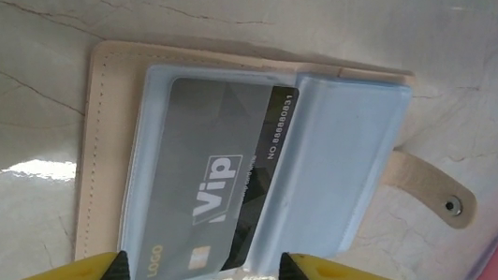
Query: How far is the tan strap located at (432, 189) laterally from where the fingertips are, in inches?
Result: 4.8 inches to the right, approximately.
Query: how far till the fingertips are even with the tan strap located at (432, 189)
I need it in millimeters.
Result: Roughly 92 millimeters ahead of the tips.
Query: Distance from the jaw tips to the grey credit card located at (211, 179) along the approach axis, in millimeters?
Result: Something like 47 millimeters.
